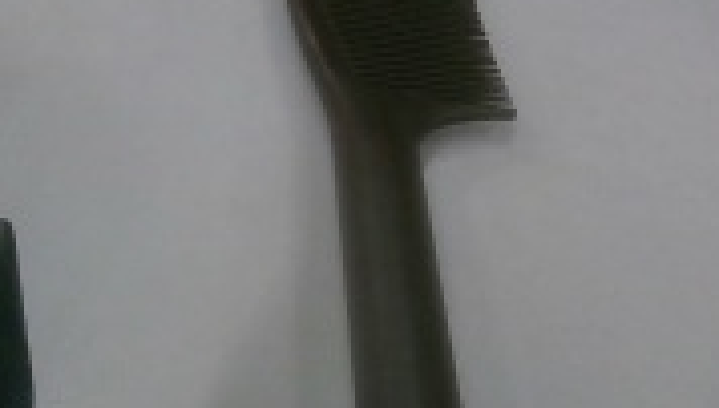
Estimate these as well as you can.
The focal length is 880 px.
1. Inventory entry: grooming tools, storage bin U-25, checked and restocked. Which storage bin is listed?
U-25
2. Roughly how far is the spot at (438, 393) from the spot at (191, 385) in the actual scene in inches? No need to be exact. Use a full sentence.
The 3D distance between the spot at (438, 393) and the spot at (191, 385) comes to 2 inches.
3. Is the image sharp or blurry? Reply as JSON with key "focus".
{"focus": "blurry"}
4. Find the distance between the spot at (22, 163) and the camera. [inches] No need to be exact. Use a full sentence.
The distance from the camera to the spot at (22, 163) comes out to 7 inches.
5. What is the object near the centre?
A dark comb with a handle
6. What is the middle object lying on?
It is lying on a plain, pale grey-white surface.
